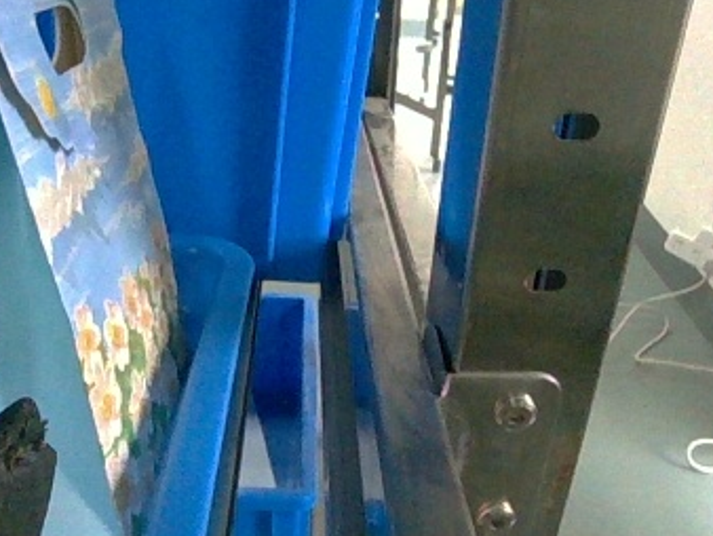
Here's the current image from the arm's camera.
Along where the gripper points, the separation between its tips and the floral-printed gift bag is 104 mm.
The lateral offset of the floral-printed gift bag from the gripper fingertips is 82 mm left.
